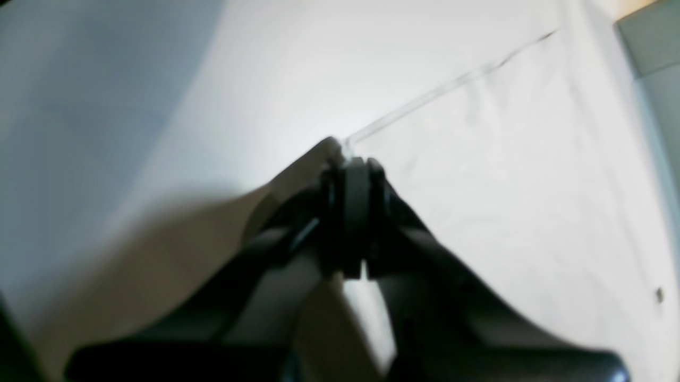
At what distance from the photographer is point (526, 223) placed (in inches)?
11.67

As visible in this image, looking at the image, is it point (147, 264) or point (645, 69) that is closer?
point (147, 264)

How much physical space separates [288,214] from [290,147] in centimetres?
11.7

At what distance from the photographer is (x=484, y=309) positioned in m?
0.056

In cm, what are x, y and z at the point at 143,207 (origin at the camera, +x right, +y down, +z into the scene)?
(-10.7, 0.7, 15.2)

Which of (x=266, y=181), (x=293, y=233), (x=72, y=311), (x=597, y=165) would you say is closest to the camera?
(x=293, y=233)

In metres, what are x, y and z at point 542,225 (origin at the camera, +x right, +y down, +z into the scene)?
(0.211, 0.034, 0.308)

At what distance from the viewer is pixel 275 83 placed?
7.89 inches

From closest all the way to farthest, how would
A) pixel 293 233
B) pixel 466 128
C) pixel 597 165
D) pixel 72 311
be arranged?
pixel 293 233, pixel 72 311, pixel 466 128, pixel 597 165

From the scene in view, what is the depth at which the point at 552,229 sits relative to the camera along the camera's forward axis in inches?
12.44

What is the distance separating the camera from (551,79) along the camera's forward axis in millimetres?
379

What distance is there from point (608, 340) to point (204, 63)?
19.30 inches

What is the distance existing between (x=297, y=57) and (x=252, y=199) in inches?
4.39

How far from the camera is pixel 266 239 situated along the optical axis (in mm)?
76

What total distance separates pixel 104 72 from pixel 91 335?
13.5 cm

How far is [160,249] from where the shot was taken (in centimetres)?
15.2

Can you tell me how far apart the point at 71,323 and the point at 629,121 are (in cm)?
71.8

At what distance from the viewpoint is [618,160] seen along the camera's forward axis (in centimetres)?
42.9

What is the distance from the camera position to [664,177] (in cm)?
50.7

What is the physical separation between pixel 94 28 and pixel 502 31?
394mm

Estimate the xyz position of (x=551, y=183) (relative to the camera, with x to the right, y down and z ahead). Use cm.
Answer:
(23.8, -1.2, 33.3)

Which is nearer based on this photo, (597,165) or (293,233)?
(293,233)

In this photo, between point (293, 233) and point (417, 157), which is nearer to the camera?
point (293, 233)
